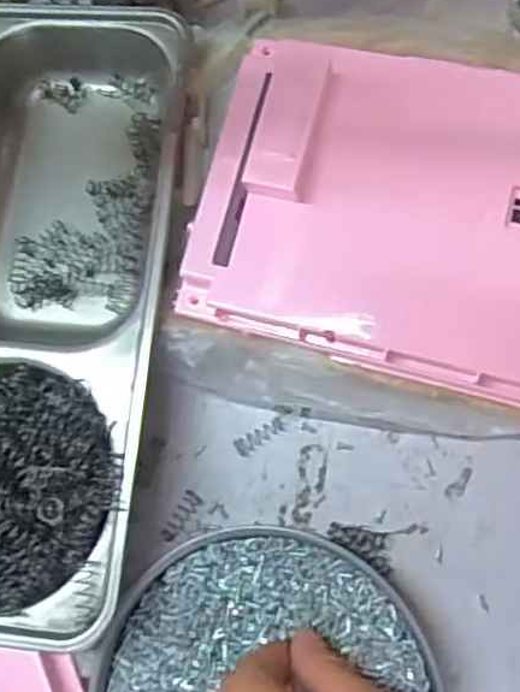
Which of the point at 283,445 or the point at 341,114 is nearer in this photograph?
the point at 341,114

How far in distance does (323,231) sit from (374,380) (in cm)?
6.3

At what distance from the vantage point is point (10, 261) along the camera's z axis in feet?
1.157

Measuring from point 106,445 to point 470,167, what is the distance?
0.181 m

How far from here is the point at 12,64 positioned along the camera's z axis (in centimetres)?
35.5

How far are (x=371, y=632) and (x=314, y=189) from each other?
6.97 inches

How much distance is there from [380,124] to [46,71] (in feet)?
0.605

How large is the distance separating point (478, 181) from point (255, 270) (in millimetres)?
93

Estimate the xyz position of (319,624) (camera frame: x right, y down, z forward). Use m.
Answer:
(0.024, 0.112, 0.307)

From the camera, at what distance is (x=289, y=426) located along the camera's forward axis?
1.089 feet

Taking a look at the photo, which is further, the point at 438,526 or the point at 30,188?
the point at 30,188

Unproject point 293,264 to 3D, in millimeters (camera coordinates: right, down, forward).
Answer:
(13, -33, 290)

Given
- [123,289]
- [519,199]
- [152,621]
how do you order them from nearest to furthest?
[519,199], [152,621], [123,289]

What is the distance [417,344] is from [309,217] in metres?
0.065

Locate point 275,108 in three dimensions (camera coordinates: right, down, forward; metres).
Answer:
(0.006, -0.094, 0.282)

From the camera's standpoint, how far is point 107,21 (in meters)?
0.342

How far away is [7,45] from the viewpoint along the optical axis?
34.8cm

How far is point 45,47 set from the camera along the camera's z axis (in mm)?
353

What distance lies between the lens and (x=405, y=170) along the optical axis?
28.1 centimetres

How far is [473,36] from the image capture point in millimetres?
305

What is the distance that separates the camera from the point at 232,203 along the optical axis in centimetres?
29.3

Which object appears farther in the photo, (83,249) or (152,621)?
(83,249)

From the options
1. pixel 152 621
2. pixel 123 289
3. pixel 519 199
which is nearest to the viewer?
pixel 519 199
